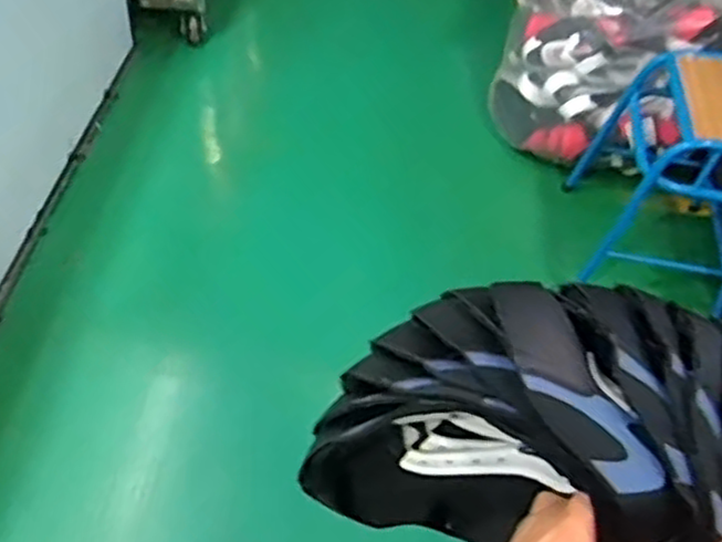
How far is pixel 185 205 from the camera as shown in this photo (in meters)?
2.19

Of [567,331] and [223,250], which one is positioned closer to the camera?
[567,331]

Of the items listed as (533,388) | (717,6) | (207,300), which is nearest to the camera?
(533,388)

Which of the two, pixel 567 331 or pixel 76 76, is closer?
pixel 567 331

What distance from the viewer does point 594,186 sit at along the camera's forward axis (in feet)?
6.68

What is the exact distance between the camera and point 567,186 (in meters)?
2.06

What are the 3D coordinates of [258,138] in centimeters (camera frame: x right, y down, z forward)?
(-32.6, -41.7, 232.5)

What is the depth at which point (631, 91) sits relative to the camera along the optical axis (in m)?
1.82

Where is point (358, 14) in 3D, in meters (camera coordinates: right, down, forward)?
(-0.011, -0.798, 2.326)

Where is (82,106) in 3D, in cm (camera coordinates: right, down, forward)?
(-76.9, -45.4, 197.8)

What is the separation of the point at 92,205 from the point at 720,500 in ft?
5.94

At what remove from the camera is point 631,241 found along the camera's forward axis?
2.12m

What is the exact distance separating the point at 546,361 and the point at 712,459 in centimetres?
10.3

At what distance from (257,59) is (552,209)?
101.1 cm

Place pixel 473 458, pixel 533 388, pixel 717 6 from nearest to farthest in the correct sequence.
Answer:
pixel 533 388
pixel 473 458
pixel 717 6

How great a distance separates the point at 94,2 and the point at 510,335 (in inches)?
73.85

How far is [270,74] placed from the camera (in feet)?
7.65

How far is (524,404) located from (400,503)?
0.519 ft

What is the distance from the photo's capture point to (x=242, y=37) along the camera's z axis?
233.0cm

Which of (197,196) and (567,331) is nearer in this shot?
(567,331)

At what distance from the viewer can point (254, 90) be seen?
7.620 feet

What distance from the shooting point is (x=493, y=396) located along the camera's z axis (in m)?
0.47

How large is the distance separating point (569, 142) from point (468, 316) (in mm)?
1601
